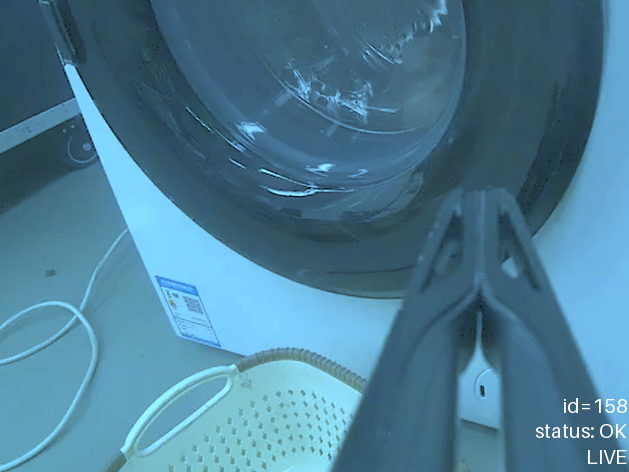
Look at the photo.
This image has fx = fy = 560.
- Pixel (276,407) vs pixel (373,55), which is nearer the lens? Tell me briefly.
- It's pixel (373,55).
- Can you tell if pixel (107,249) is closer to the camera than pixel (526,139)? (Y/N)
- N.
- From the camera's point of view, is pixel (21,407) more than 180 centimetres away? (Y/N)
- N.
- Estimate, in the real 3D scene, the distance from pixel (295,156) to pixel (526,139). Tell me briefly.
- Approximately 27.1 centimetres.
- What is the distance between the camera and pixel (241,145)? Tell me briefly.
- I'd estimate 56.0 centimetres.
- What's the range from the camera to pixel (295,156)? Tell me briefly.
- It's about 55.9 centimetres away.
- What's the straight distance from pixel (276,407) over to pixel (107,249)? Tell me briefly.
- About 62.7 centimetres, straight-line.
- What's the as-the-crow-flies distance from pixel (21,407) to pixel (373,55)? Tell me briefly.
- Close to 68.4 centimetres.
